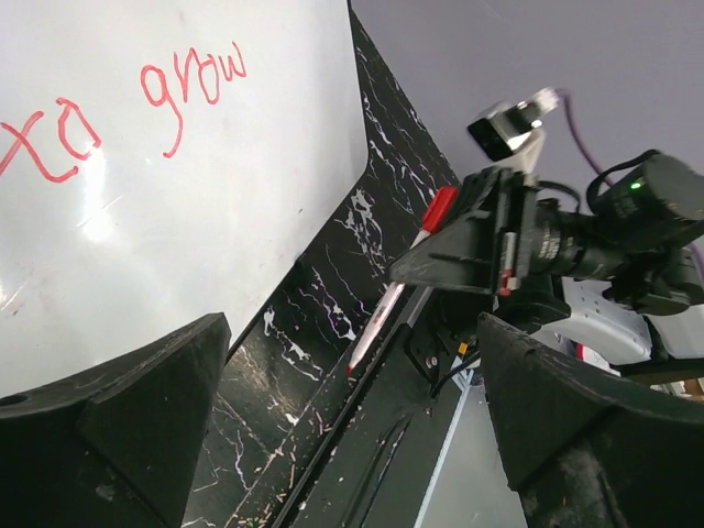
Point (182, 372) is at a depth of 111 mm.
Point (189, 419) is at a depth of 117 mm.
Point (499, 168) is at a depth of 331 mm.
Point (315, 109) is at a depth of 354 mm.
